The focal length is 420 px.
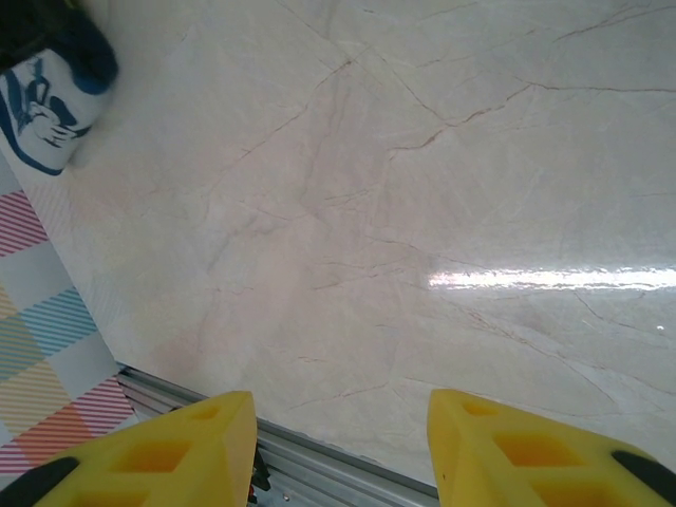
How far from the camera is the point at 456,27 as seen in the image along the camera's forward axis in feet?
0.52

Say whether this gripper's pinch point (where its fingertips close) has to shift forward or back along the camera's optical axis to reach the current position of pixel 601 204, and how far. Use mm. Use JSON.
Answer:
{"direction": "forward", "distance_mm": 62}

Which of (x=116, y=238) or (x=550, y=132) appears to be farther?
(x=116, y=238)

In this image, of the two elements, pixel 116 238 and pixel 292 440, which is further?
pixel 116 238

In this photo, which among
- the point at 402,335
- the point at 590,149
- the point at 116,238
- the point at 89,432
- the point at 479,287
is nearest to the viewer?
the point at 590,149

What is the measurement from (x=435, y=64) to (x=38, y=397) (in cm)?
77.2

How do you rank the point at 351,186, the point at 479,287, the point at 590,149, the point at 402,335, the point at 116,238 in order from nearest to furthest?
the point at 590,149
the point at 479,287
the point at 351,186
the point at 402,335
the point at 116,238

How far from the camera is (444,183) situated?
0.19 metres

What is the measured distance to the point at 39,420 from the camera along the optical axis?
65.6cm

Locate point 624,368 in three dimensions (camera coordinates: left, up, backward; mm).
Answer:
(-125, -48, -176)

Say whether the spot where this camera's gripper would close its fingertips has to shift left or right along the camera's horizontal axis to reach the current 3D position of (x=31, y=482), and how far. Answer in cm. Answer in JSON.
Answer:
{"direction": "left", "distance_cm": 4.4}

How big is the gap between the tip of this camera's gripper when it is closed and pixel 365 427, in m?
0.24

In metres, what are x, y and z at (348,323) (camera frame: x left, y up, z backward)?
(-0.010, -0.046, -0.276)

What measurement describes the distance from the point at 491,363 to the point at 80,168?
447 millimetres

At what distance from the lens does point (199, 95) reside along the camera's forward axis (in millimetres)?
271

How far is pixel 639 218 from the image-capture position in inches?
5.88

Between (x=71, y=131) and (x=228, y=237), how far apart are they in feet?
0.59

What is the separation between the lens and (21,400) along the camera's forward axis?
25.26 inches

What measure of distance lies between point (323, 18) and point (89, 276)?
53.9 centimetres

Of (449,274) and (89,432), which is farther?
(89,432)

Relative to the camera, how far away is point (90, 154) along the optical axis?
413 millimetres

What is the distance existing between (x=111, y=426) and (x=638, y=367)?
2.651 feet

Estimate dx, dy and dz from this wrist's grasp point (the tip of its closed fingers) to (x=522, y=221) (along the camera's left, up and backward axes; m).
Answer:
(-0.079, 0.049, -0.083)

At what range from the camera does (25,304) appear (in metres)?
0.65

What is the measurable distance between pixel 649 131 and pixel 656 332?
0.08 m

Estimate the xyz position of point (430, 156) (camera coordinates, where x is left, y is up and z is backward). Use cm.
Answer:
(-4.5, 4.5, -19.0)

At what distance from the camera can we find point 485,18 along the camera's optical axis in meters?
0.15
